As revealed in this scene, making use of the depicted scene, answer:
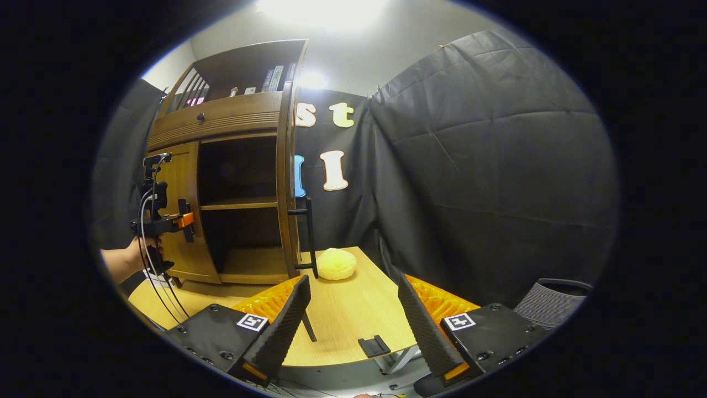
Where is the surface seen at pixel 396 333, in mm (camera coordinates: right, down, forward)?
(118, 414, 358)

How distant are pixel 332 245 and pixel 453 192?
1.022 meters

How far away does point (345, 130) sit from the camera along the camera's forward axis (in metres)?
1.348

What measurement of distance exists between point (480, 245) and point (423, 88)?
938 millimetres

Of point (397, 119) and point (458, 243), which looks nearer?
point (458, 243)

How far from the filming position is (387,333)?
36.5 centimetres

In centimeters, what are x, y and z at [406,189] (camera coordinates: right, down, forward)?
(31.2, -9.3, 102.6)

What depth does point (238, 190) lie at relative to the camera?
68.2cm

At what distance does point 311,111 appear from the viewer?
123.6cm

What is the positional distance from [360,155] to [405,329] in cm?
132.9

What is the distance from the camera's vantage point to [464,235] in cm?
62.0

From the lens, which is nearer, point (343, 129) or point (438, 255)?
point (438, 255)

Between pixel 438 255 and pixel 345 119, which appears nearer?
pixel 438 255

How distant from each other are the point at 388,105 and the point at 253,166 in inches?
40.38

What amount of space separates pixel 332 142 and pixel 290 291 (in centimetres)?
135.9

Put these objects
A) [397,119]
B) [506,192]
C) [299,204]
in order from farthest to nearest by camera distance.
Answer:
[299,204]
[397,119]
[506,192]

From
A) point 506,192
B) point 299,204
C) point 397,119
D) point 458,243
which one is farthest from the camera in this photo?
point 299,204

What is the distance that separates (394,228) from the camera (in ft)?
3.642

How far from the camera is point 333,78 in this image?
1.300 metres

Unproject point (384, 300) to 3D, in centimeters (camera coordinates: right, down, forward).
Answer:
(10.6, 39.0, 53.0)

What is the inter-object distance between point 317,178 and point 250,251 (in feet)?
2.541

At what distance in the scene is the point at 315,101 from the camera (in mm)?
1245

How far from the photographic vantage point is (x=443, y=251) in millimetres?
768
